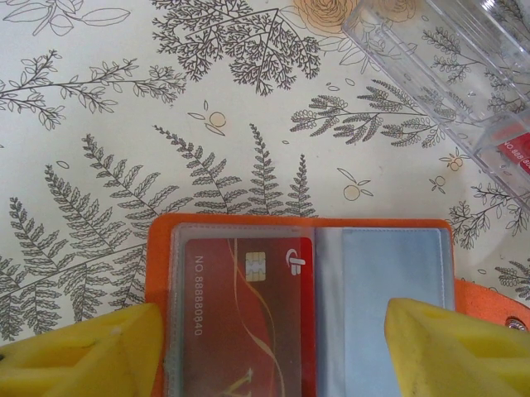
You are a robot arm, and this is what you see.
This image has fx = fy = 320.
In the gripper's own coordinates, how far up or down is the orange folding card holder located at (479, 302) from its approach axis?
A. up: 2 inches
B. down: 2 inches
B.
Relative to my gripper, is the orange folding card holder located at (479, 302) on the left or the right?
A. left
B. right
B.
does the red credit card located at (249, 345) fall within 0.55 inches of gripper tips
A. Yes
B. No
B.
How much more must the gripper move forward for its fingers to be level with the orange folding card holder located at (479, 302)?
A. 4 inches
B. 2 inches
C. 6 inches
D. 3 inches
B.
